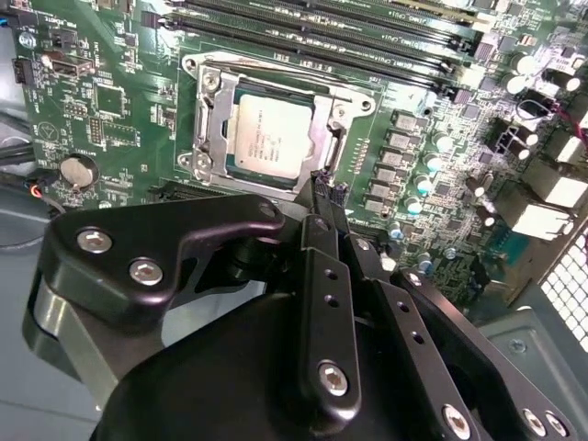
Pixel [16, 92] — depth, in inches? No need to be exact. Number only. 9
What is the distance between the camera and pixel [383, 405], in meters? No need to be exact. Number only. 0.07
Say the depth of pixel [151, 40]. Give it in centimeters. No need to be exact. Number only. 18
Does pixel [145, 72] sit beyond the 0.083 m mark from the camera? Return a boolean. true
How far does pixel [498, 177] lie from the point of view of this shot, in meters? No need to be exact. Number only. 0.21
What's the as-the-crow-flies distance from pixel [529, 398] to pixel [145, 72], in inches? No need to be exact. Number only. 8
